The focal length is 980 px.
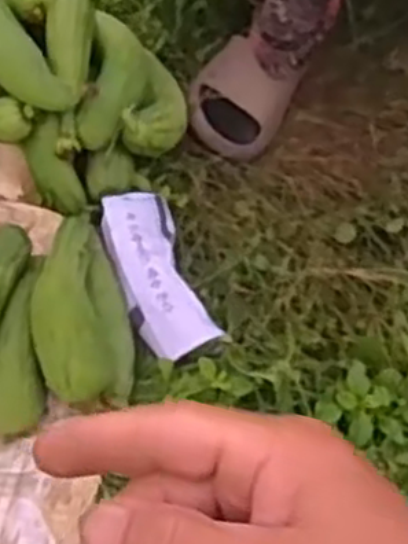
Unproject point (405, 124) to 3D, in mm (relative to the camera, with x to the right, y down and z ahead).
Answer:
(217, -159, 1063)

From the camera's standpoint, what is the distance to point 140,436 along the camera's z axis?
1.010 ft

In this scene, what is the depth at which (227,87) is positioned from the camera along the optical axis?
1096 millimetres

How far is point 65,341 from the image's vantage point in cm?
83.4

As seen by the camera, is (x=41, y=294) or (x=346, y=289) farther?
(x=346, y=289)

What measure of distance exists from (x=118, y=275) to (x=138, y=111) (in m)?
0.17

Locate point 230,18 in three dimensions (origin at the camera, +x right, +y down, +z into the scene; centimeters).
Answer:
(2.9, -29.0, 112.0)

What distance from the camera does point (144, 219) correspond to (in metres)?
0.95

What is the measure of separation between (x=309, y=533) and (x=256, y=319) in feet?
2.14

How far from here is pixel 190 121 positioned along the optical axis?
1.06 meters

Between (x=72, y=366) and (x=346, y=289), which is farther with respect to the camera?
(x=346, y=289)

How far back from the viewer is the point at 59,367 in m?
0.83

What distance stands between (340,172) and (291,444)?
2.559 feet

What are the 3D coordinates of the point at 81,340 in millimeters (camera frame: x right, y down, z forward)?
(-105, 58, 833)

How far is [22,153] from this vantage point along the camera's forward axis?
3.282ft

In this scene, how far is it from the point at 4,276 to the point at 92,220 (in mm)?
133

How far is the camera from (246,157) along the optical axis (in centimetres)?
106.4

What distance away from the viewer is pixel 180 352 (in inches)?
34.20

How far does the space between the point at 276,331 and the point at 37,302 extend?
221mm

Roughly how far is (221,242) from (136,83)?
180 millimetres
